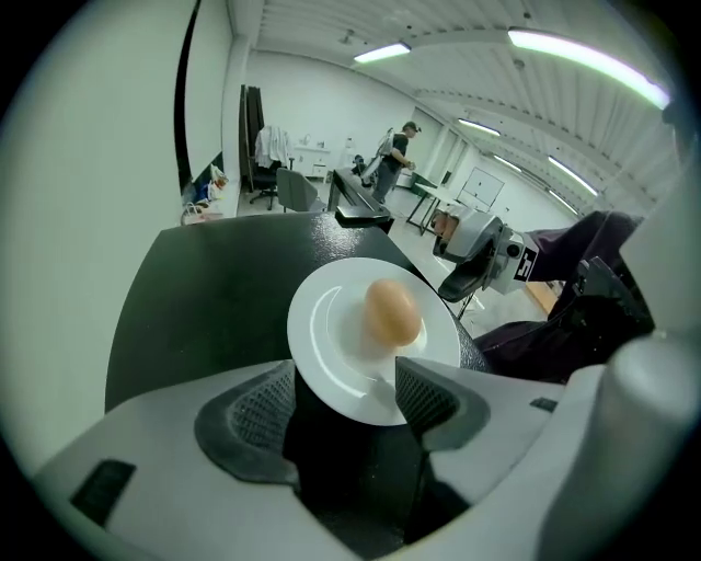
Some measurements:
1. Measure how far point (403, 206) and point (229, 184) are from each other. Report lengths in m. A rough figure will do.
3.6
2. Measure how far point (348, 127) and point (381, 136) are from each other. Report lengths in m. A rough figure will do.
0.9
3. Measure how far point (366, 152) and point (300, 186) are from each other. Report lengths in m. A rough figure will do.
3.5
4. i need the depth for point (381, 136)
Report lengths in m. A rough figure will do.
3.4
